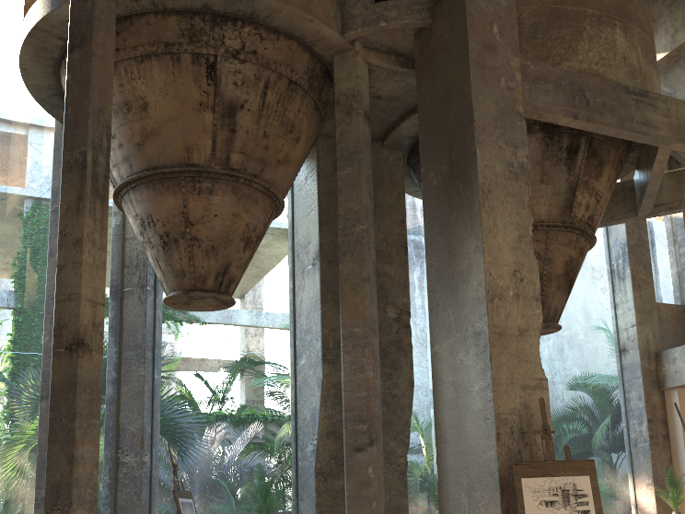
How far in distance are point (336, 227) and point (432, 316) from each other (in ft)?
10.3

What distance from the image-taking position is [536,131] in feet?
34.9

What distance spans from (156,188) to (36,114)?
1866 cm

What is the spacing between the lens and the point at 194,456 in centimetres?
4044

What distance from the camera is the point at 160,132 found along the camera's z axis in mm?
8970

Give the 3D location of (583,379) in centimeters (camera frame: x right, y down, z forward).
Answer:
(1585, 806, 5214)

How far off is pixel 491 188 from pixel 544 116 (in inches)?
91.9

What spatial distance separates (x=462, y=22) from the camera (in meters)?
8.42

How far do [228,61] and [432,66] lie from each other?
7.13ft

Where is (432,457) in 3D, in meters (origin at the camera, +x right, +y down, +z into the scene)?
(5.11, 11.41, 45.11)

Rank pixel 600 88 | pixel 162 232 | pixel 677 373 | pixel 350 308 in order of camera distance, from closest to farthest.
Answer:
pixel 350 308 < pixel 162 232 < pixel 600 88 < pixel 677 373

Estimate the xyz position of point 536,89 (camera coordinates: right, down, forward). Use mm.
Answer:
(2282, -1950, 9678)

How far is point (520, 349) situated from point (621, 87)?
14.9 ft

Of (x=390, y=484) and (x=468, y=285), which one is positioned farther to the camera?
(x=390, y=484)

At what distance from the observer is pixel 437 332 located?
817 cm

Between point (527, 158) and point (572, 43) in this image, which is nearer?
point (527, 158)

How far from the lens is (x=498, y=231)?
25.3 ft

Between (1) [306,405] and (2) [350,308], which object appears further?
(1) [306,405]

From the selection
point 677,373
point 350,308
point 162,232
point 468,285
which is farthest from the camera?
point 677,373

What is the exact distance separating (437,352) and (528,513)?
211 cm

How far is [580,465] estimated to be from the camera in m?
6.64

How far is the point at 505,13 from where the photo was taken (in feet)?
28.2

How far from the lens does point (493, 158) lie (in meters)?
7.94
